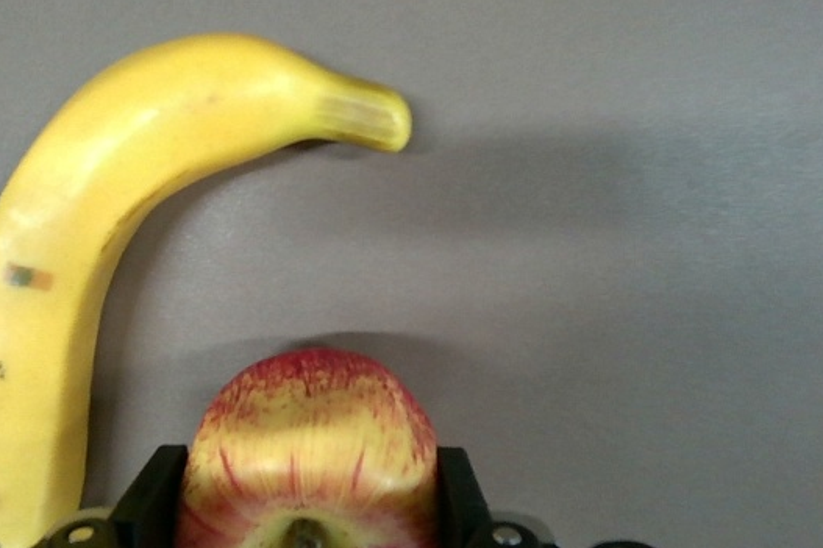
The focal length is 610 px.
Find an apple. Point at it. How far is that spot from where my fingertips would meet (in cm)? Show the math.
Where the fingertips would meet: at (310, 494), depth: about 16.4 cm
Apple: at (306, 515), depth: about 13.6 cm
Forward = object depth - fingertip depth = 13.6 - 16.4 = -2.8 cm
Right of the fingertips: about 0.1 cm
Down from the fingertips: about -0.6 cm
Distance = sqrt(forward^2 + right^2 + down^2) = sqrt((-2.8)^2 + 0.1^2 + (-0.6)^2) = 2.9 cm
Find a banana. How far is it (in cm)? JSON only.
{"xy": [192, 106], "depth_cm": 15.5}
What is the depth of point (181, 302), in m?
0.196
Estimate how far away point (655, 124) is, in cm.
18.3
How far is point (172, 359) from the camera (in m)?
0.198
